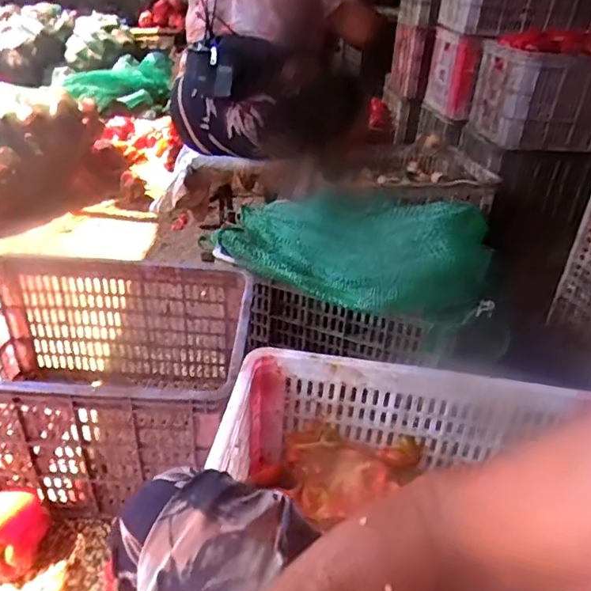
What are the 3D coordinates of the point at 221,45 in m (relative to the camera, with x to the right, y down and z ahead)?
(-0.189, -0.642, 1.368)

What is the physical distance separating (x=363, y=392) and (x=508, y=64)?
139.2 centimetres

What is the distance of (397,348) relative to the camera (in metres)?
1.034

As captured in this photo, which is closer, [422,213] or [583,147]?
[422,213]

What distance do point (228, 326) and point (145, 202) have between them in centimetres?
109.4

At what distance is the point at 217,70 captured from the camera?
4.452 feet

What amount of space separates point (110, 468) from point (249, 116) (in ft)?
3.144

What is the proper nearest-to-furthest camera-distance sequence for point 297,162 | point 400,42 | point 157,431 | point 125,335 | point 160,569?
1. point 160,569
2. point 157,431
3. point 125,335
4. point 297,162
5. point 400,42

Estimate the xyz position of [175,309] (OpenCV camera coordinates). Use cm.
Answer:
(-24.1, 2.8, 107.1)

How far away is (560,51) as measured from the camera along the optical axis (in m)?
1.655

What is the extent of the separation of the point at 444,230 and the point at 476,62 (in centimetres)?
133.6

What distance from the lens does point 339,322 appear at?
3.479 ft

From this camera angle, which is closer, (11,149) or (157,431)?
(157,431)

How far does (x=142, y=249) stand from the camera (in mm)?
1742

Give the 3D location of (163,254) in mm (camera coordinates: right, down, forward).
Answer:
(-405, -126, 1634)

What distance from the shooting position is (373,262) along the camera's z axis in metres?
0.943

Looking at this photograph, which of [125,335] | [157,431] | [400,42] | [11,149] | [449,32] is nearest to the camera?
[157,431]

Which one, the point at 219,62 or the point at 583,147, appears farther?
the point at 583,147

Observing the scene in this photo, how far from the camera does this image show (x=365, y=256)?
3.167 feet

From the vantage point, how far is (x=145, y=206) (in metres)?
2.005

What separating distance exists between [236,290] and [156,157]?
1584 millimetres

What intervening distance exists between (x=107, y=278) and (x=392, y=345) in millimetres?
565

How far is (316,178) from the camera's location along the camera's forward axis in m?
1.630
